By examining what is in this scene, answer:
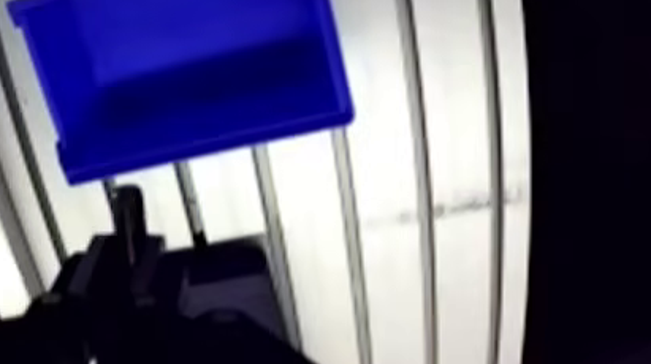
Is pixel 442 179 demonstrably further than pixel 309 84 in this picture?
Yes

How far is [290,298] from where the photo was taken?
41.7 cm

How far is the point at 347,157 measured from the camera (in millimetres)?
383

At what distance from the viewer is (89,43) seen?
33.6cm

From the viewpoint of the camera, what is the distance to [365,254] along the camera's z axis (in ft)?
1.325

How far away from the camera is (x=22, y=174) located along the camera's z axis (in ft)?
1.204

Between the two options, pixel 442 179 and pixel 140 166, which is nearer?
pixel 140 166

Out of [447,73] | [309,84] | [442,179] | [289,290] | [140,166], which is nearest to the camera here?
[140,166]

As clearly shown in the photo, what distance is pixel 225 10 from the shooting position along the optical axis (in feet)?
1.098

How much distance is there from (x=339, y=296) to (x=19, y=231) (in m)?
0.228

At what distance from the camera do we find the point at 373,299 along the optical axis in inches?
16.51

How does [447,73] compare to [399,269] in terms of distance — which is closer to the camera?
[447,73]

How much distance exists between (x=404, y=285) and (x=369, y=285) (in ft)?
0.081

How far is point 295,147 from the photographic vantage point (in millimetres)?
373

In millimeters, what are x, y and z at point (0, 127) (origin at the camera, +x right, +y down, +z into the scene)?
(-209, -37, 353)

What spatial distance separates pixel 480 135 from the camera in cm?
37.8

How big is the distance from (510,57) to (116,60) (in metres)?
0.240

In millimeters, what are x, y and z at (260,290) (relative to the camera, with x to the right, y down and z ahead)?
(-40, 68, 375)

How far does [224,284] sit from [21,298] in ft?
0.519

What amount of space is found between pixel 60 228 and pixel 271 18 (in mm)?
199

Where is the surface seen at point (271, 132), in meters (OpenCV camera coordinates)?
(-0.026, -0.024, 0.294)

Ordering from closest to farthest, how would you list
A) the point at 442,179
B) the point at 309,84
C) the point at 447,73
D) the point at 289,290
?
the point at 309,84 → the point at 447,73 → the point at 442,179 → the point at 289,290

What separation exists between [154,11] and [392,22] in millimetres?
138
